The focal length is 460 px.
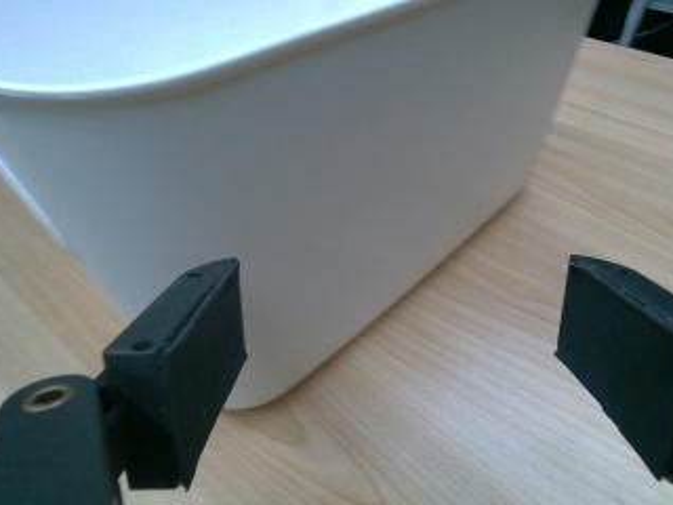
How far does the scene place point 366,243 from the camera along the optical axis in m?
0.18

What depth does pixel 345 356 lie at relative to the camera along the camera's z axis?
0.21m

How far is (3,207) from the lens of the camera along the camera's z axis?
0.29 meters

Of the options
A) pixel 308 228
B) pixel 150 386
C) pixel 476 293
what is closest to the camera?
pixel 150 386

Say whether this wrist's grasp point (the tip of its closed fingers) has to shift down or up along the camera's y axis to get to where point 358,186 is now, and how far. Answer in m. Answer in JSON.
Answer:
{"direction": "up", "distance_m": 0.029}

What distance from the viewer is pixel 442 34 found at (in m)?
0.14

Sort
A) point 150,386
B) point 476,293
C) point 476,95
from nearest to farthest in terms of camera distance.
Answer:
point 150,386, point 476,95, point 476,293

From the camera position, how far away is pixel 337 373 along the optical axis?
8.13 inches

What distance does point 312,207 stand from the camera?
0.14 meters

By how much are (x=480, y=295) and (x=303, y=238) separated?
12.4 centimetres

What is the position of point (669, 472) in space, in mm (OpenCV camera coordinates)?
(51, 34, 67)

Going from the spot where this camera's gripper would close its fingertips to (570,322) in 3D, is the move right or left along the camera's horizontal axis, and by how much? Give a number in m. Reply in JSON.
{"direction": "right", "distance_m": 0.032}

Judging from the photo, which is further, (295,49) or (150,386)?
(295,49)

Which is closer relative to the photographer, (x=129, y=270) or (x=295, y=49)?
(x=295, y=49)

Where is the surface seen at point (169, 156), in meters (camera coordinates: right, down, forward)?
(-0.032, -0.019, 0.091)

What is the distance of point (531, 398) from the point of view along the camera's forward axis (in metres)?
0.20

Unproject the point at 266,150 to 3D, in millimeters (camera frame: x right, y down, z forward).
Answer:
(-15, -22, 101)

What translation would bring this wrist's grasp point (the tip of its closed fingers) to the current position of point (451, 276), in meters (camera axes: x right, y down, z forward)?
(0.046, 0.007, 0.131)

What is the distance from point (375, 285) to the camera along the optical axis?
8.05 inches

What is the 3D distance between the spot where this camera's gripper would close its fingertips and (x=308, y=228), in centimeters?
4.3

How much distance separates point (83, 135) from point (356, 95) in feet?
0.21

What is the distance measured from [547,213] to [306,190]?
20.0 centimetres

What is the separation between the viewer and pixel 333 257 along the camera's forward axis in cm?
17.0

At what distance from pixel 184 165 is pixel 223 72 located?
0.02 metres

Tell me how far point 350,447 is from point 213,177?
132mm

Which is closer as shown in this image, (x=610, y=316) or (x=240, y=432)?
(x=610, y=316)

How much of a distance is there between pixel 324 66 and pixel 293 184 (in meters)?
0.03
